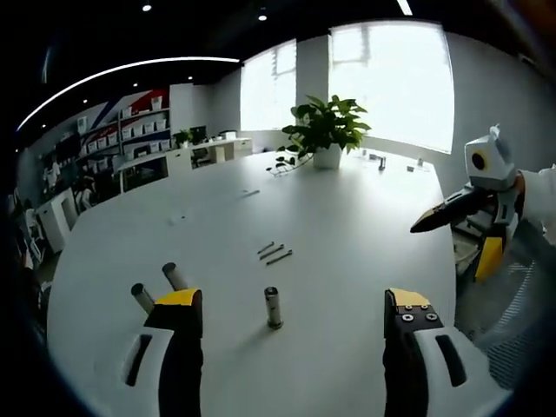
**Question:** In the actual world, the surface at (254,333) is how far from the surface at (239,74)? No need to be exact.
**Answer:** It comes to 500 centimetres.

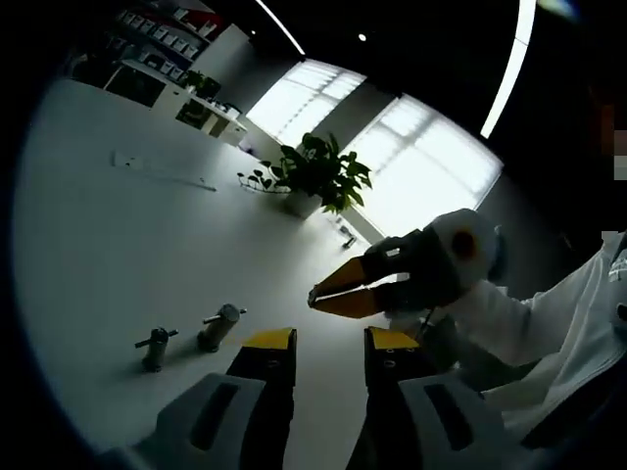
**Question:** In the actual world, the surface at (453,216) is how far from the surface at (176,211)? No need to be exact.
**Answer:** It comes to 41 centimetres.

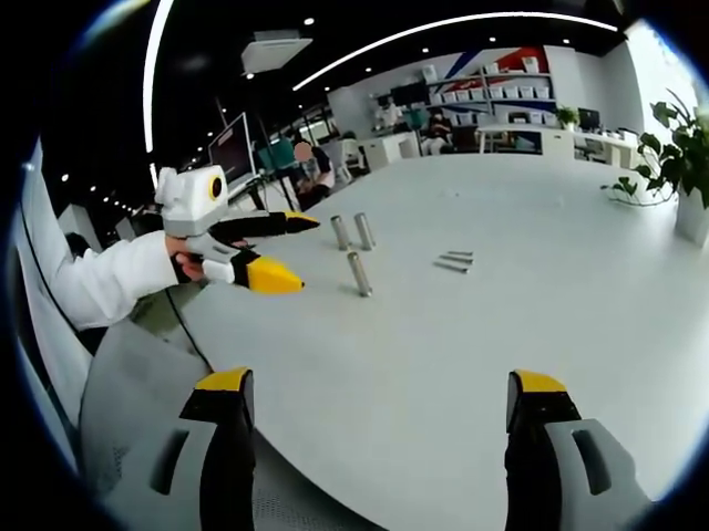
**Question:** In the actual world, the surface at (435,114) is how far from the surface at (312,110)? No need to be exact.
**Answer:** It comes to 304 centimetres.

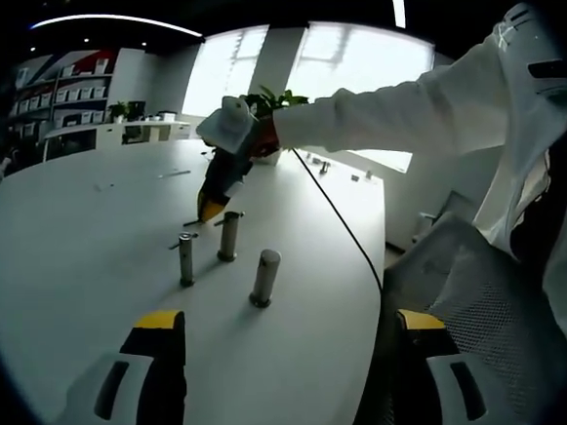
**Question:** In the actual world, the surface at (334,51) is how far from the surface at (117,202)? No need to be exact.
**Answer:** It comes to 287 centimetres.

